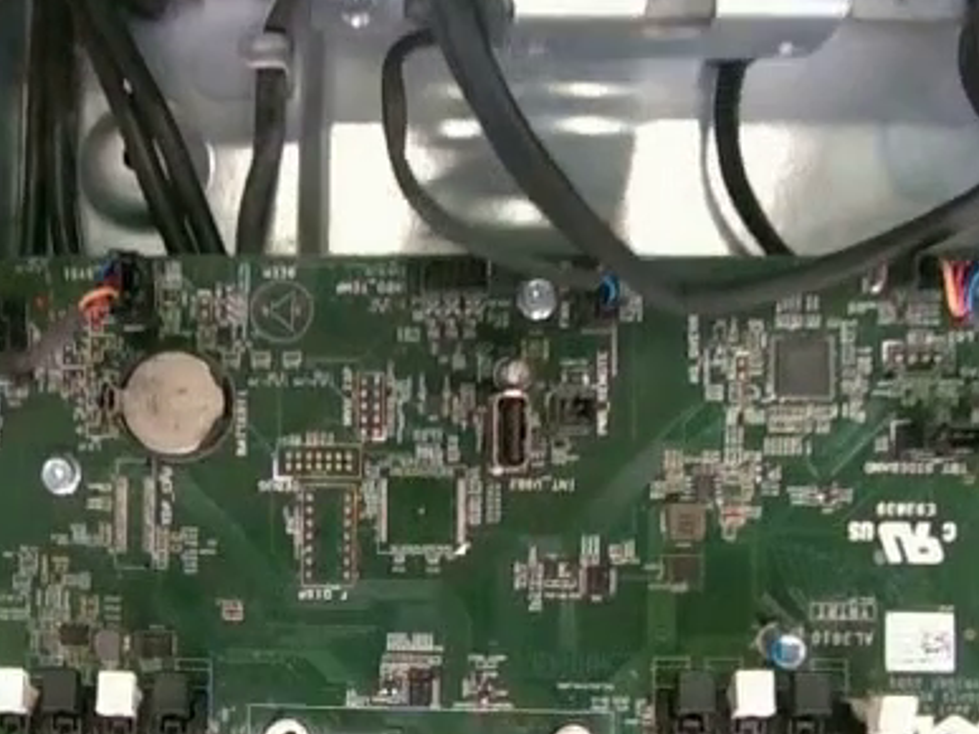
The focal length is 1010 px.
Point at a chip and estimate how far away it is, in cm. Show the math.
Position in the image: (800, 355)
Edges: (803, 332), (803, 398)
Size in pixels = 398 - 332 = 66 px
Real size ≈ 1.3 cm
Depth = focal length × real size / size in pixels = 1010 × 1.3 / 66 = 19.9 cm
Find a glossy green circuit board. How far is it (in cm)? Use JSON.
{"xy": [464, 525], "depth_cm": 19.7}
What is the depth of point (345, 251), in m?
0.214
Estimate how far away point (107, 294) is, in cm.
18.1
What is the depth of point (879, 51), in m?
0.210
